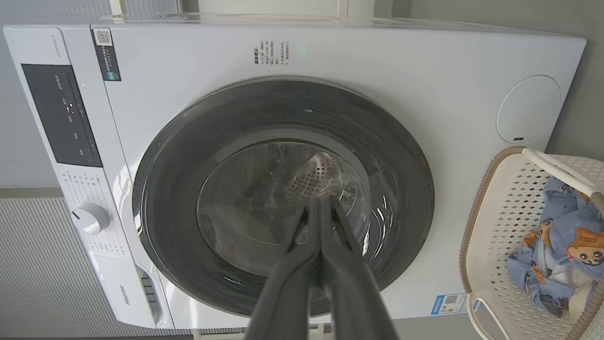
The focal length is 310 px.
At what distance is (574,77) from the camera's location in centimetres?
44.9

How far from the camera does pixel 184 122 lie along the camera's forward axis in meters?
0.38

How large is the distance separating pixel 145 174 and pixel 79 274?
1712mm

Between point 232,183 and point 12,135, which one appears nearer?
point 232,183

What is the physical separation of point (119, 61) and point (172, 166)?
148 mm

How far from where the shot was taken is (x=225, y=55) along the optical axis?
0.39 m

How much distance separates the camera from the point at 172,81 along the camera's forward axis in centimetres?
40.0

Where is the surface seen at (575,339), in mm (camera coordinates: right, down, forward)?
(300, 186, 330)

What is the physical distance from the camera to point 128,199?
48.8cm

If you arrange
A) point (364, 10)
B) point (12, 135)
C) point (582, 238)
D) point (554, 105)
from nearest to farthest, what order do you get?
point (582, 238)
point (554, 105)
point (364, 10)
point (12, 135)

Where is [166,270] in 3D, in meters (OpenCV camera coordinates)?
(-0.221, 0.163, 0.518)

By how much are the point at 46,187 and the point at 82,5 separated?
2.937 ft

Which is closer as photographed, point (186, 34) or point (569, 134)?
point (186, 34)

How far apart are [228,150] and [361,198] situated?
0.773 feet

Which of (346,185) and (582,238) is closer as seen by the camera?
(582,238)

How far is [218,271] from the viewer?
0.56 meters

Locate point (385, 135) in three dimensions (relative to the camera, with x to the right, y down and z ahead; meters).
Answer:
(0.111, -0.047, 0.415)

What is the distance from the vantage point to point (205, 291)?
1.814 ft

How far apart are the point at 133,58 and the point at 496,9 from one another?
2.241 feet

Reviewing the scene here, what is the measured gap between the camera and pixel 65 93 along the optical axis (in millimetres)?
410

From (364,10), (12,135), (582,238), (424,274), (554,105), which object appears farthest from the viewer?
(12,135)

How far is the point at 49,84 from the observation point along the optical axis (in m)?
0.41

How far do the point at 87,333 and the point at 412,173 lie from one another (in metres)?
2.27
